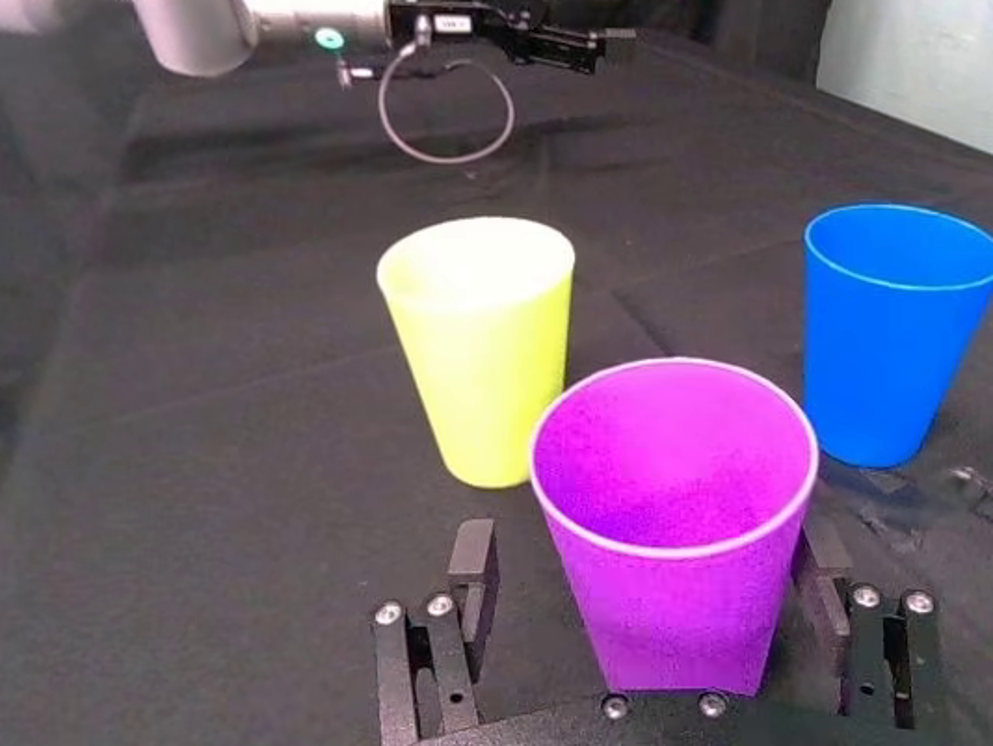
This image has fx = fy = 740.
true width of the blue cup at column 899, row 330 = 5.4 centimetres
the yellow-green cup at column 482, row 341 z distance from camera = 21.7 centimetres
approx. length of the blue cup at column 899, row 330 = 9.4 centimetres
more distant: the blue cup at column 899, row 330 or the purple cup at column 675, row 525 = the blue cup
